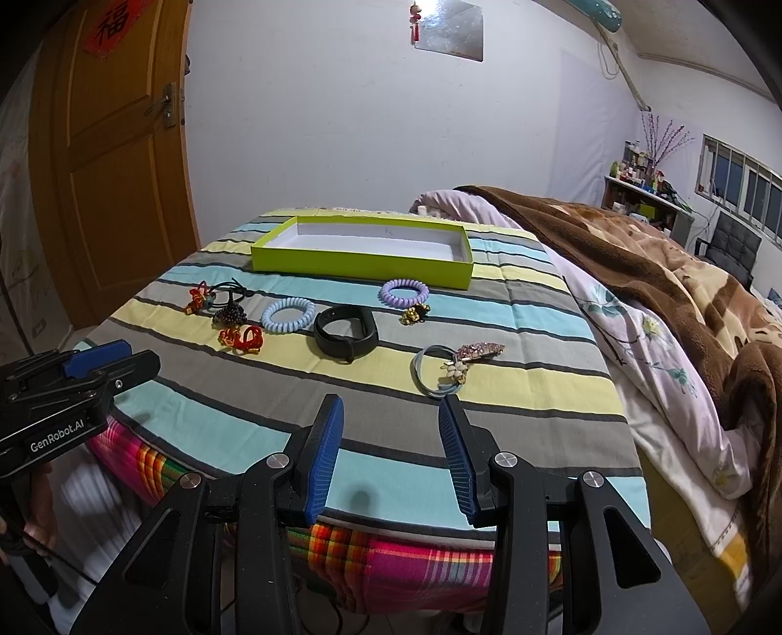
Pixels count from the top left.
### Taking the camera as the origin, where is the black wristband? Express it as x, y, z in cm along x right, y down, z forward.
(-3.8, 1.5, 23.4)

